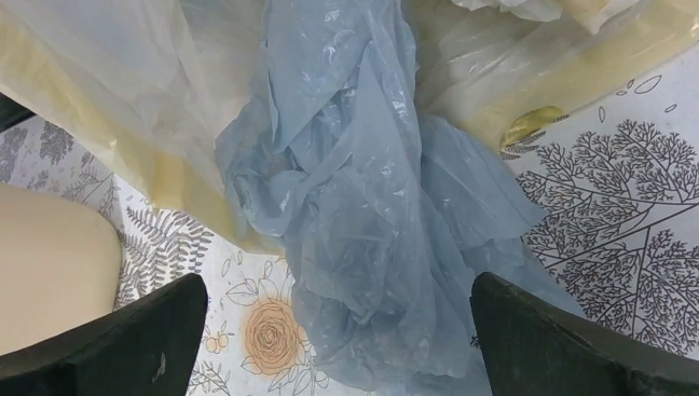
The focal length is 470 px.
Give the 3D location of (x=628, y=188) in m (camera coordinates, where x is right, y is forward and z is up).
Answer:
(0.119, 0.201, 0.004)

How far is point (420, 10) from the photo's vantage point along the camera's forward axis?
26.2 centimetres

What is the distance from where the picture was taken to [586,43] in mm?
217

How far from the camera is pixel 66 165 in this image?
41.7cm

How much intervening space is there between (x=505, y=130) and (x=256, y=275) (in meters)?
0.17

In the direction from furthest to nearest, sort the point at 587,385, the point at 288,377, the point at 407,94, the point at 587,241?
the point at 288,377
the point at 587,241
the point at 407,94
the point at 587,385

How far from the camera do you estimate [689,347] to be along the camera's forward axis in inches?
6.97

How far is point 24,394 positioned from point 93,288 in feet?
0.97

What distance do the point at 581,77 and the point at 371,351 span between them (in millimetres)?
156

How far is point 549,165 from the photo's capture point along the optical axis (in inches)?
8.60

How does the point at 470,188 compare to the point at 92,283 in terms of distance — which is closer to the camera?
the point at 470,188

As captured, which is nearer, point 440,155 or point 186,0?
point 440,155

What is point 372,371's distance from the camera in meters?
0.17

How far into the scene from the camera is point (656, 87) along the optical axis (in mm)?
205

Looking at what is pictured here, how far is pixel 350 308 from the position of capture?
0.16 m

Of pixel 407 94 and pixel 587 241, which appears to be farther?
pixel 587 241

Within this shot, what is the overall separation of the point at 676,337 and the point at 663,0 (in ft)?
0.45

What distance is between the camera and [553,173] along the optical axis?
0.22 metres

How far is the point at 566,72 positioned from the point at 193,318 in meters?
0.19

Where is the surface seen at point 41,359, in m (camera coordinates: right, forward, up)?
(-0.054, 0.078, -0.028)

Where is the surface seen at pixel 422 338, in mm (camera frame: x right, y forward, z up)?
(25, 159, -48)

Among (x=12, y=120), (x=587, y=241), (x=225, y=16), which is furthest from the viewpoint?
(x=12, y=120)

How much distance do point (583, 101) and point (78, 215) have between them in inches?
12.78
